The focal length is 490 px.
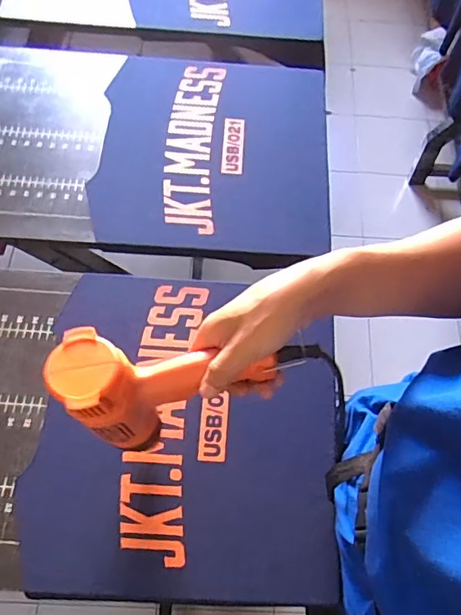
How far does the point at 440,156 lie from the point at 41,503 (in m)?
1.88

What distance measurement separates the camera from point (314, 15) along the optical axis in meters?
1.18

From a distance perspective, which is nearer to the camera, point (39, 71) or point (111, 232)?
point (111, 232)

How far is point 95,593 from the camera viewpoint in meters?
0.51

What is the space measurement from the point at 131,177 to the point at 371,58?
2.04 m

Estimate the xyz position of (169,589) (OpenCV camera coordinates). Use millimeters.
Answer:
(-67, 311, 517)

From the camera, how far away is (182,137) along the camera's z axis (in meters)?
0.87

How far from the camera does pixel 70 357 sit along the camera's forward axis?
0.40 meters

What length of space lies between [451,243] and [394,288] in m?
0.06

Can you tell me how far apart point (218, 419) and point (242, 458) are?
0.187ft

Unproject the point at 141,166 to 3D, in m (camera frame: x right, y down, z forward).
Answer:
(-0.141, -0.221, 0.832)

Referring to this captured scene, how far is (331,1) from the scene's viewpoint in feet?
8.24

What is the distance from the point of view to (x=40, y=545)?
532 millimetres

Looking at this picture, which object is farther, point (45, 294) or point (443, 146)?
point (443, 146)

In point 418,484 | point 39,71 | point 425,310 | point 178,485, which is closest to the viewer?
point 418,484

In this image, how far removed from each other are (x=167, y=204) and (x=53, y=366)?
1.482 feet

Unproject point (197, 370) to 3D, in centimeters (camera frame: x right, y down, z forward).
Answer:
(-2.8, 5.5, 41.7)

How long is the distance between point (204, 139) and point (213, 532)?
62.2 cm

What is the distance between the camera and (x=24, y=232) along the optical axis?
0.75 m

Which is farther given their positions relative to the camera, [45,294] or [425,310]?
[45,294]

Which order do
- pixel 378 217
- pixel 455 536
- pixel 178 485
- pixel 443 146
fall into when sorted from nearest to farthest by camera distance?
pixel 455 536, pixel 178 485, pixel 443 146, pixel 378 217

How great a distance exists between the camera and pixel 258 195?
0.82 m

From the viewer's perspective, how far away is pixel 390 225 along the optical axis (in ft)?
7.34
